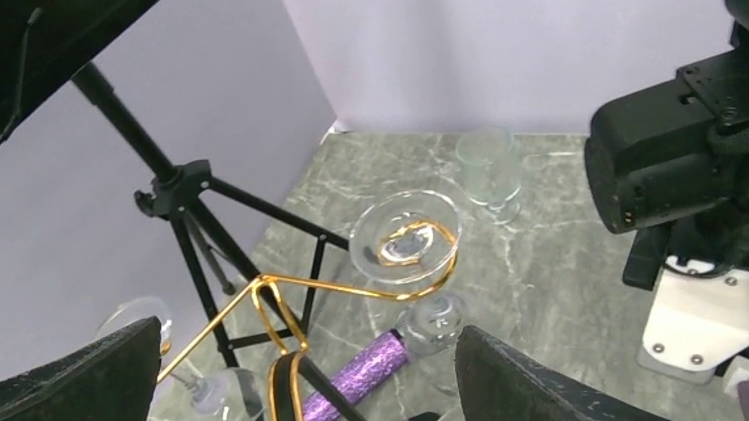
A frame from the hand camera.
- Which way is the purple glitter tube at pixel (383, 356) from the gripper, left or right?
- right
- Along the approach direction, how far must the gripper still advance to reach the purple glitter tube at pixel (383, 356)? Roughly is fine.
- 21 cm
